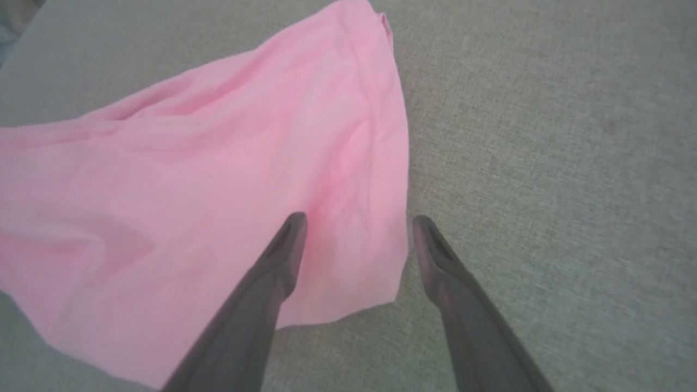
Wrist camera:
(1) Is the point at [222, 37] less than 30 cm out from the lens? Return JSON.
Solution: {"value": true}
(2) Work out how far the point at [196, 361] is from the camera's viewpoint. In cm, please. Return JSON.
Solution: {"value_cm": 5.4}
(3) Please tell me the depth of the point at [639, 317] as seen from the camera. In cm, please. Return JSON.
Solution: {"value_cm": 10.0}
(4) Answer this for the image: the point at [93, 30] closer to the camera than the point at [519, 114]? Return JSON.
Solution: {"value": false}
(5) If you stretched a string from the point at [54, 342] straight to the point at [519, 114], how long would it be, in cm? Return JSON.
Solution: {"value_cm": 29.1}
